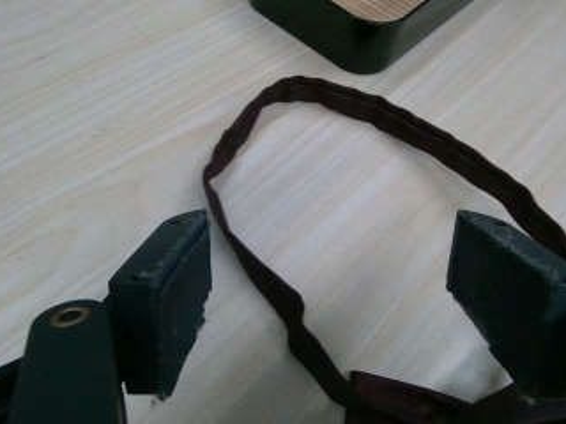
Q1. The point at (250, 258) is less than 9 centimetres from camera, true?
A1. nope

Q2. I want to know how far the point at (414, 39) is from the camera. [cm] Digits only.
A2. 20.0

Q3. Say whether the point at (18, 295) sits closer to the lens than the point at (84, 188) does.
A3. yep

Q4. What's the depth of the point at (453, 41) in this frame (cm)? Digits only.
A4. 21.4

